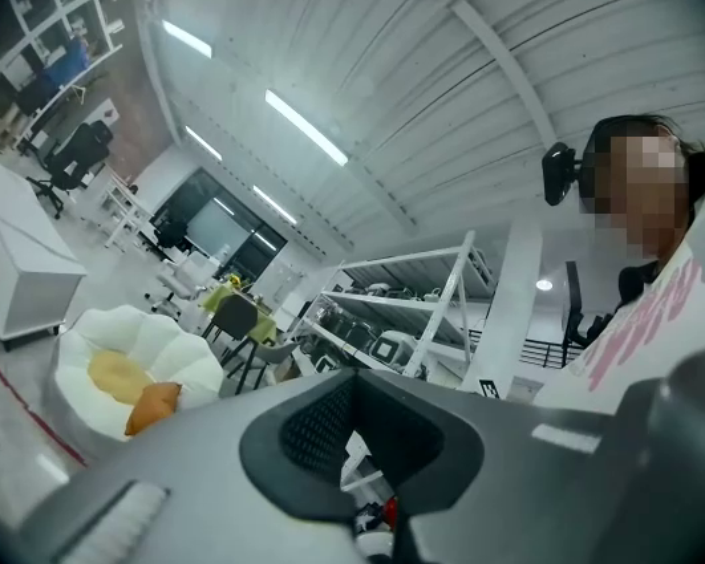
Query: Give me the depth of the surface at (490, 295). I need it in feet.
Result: 4 ft or so.
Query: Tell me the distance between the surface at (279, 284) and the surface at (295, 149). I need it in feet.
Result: 11 ft
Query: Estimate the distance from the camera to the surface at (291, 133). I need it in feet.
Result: Roughly 8 ft.
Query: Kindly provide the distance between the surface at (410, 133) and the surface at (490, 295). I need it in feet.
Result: Around 5 ft.
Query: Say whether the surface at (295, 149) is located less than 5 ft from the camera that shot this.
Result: Nope.
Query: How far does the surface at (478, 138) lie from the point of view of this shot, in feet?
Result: It's roughly 4 ft from the lens.
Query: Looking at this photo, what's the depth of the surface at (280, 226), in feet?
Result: 18 ft, roughly.
